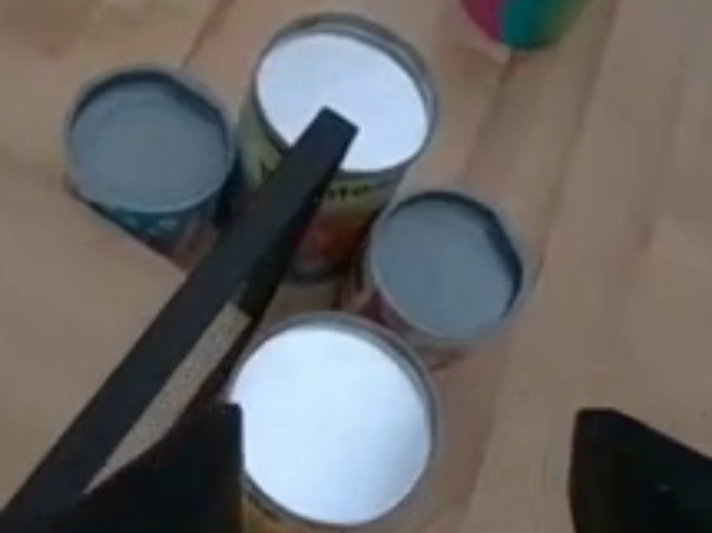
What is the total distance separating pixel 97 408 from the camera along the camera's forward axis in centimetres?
23.1

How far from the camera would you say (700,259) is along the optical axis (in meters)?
0.517

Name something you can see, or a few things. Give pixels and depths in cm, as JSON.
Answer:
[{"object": "thin black rod", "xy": [220, 286], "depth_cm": 25.0}]

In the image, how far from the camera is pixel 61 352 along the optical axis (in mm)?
371

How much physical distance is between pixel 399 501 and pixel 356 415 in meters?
0.029

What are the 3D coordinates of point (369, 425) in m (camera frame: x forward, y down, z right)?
(0.334, 0.049, 0.004)

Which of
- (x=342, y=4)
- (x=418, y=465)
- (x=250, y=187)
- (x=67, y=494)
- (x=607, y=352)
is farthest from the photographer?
(x=342, y=4)

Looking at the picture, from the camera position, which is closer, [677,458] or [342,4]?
[677,458]

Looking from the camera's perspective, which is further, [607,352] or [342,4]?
[342,4]

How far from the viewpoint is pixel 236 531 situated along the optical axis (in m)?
0.099

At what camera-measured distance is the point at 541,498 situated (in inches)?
17.44

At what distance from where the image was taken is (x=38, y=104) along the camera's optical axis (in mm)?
457

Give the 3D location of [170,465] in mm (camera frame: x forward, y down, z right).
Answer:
(88, 16, -15)

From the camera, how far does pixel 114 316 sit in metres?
0.381

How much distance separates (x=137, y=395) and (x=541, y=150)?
1.077 ft

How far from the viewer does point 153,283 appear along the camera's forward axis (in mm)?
391

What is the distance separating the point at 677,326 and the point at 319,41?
0.221 meters

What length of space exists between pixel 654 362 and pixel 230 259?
0.287 m
